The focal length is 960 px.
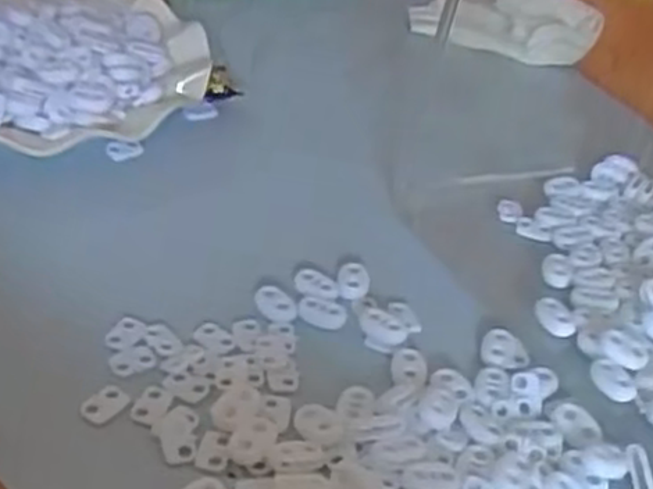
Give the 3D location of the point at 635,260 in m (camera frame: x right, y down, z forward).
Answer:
(0.151, 0.008, 0.462)

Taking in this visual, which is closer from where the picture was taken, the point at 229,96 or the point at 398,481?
the point at 398,481

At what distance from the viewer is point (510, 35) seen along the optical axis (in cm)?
66.2

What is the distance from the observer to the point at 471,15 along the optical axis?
676 millimetres

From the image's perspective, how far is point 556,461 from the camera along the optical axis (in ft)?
1.190

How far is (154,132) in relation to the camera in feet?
1.728

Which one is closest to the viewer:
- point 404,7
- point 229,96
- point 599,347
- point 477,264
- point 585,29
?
point 599,347

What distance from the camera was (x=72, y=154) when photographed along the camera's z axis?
494 millimetres

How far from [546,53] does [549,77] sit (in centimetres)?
2.1

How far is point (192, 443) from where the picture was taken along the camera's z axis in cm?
36.0

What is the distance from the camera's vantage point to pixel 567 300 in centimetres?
43.5

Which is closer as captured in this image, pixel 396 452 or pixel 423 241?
pixel 396 452

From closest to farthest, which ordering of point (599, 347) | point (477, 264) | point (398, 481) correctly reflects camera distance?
point (398, 481) → point (599, 347) → point (477, 264)

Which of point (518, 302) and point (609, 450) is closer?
point (609, 450)

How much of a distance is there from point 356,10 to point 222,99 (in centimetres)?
17.1

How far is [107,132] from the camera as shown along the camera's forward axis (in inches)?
19.85

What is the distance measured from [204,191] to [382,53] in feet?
0.659

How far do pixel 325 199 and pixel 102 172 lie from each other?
0.116 meters

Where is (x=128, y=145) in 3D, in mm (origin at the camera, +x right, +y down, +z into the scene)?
(-104, -52, 513)

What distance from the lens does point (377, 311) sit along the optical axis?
1.407 feet

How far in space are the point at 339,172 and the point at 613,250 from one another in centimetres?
15.6

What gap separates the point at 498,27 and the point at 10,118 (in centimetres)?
33.8

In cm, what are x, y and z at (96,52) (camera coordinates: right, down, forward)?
(-12.6, -10.5, 53.7)
